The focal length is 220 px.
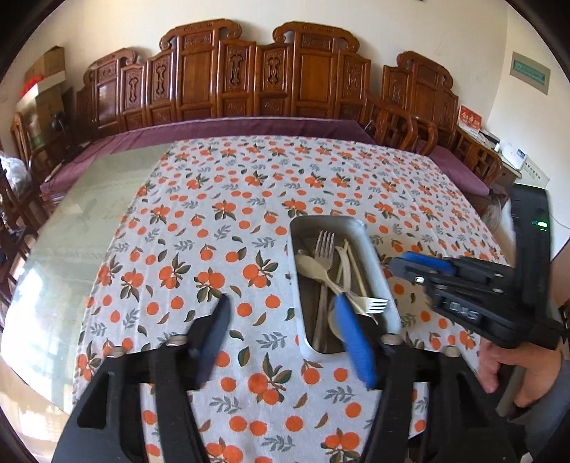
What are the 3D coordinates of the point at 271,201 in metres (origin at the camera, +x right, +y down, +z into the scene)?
(-0.026, -0.084, 0.440)

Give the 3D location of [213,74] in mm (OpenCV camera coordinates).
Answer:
(-422, -992, 959)

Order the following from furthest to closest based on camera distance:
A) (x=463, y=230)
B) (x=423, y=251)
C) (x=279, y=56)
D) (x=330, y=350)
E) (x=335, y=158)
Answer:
(x=279, y=56) → (x=335, y=158) → (x=463, y=230) → (x=423, y=251) → (x=330, y=350)

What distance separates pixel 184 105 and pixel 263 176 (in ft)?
3.443

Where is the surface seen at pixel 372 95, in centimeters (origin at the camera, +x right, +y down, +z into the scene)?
(54.5, -91.5, 105.7)

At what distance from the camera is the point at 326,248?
0.326m

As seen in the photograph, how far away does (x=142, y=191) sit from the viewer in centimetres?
44.6

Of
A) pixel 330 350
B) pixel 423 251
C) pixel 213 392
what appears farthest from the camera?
pixel 423 251

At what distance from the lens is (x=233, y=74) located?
98.0cm

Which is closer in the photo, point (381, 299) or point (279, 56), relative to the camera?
point (381, 299)

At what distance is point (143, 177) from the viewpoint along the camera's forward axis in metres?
0.486

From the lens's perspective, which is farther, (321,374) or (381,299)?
(381,299)

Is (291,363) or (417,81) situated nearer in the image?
(291,363)

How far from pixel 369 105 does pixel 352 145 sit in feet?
2.290

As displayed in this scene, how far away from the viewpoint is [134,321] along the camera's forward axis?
25.2 cm

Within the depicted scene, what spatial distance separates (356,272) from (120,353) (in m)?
0.316

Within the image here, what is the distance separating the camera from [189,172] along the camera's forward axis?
0.500 metres

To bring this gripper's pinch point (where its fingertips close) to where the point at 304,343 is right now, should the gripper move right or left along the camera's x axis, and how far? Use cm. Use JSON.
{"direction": "right", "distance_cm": 2.2}

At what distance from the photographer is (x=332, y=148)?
638 mm

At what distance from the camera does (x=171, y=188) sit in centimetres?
45.5

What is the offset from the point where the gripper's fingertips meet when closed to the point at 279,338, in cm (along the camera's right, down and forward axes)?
(-0.7, 9.0, 13.5)

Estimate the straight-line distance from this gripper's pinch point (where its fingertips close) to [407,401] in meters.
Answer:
0.095

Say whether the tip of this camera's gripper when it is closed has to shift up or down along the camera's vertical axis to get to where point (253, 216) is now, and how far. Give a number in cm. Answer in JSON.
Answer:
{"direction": "up", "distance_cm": 8.3}

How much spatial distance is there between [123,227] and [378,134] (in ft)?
3.930

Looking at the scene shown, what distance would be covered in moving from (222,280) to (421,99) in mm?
1669

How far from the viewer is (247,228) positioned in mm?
388

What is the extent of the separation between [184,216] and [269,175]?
0.729ft
